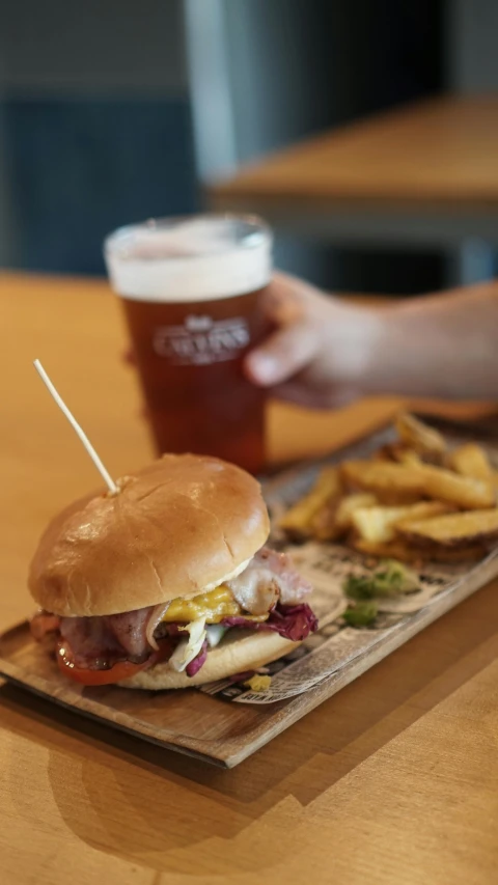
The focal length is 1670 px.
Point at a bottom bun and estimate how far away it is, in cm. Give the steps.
Pixel: (218, 662)
Endpoints: (120, 685), (299, 643)
Span in the image = √((299 − 120)² + (685 − 643)²) = 184 px
Real span ≈ 7.9 cm
Depth = focal length × real span / span in the image = 1670 × 7.9 / 184 = 71.7 cm
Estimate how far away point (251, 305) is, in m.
0.938
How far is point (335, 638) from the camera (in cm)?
74.8
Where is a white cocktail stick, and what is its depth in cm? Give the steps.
Pixel: (77, 429)
Endpoints: (34, 360), (116, 494)
Span in the image = √((116 − 34)² + (494 − 360)²) = 157 px
Real span ≈ 7.1 cm
Depth = focal length × real span / span in the image = 1670 × 7.1 / 157 = 75.5 cm
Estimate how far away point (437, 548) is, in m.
0.811
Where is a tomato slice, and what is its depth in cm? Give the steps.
Pixel: (108, 672)
Endpoints: (59, 669), (168, 657)
Span in the image = √((168 − 59)² + (669 − 657)²) = 110 px
Real span ≈ 4.7 cm
Depth = focal length × real span / span in the image = 1670 × 4.7 / 110 = 71.4 cm
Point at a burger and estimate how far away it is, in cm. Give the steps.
Pixel: (166, 581)
Endpoints: (31, 593), (293, 567)
Span in the image = √((293 − 31)² + (593 − 567)²) = 263 px
Real span ≈ 11.3 cm
Depth = focal length × real span / span in the image = 1670 × 11.3 / 263 = 71.8 cm
